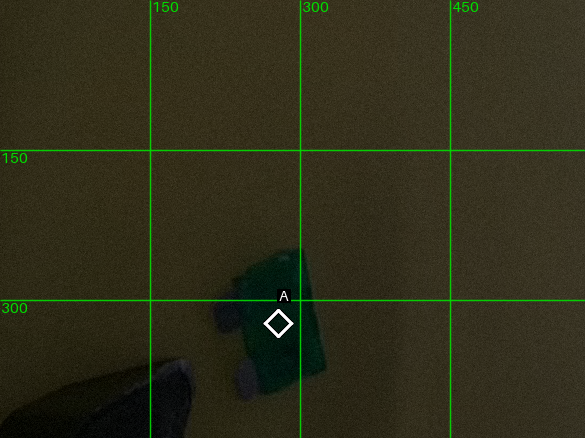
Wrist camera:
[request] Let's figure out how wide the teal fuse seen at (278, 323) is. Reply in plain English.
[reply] Edge to edge, the teal fuse seen at (278, 323) spans 0.014 m.
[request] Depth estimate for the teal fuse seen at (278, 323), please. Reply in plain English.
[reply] The z-distance from the camera to the teal fuse seen at (278, 323) is 0.118 m.
